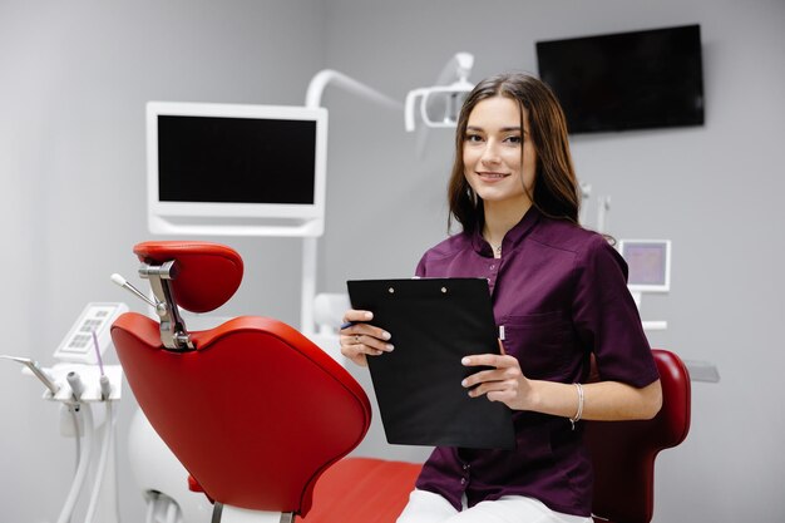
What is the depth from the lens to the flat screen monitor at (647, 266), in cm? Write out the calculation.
Edges: (618, 250), (671, 250)
Physical size across the view ~ 18.9 cm
Size in pixels = 671 - 618 = 53 px
Focal length ~ 710 px
Distance = focal length * physical size / size in pixels = 710 * 18.9 / 53 = 253.2 cm
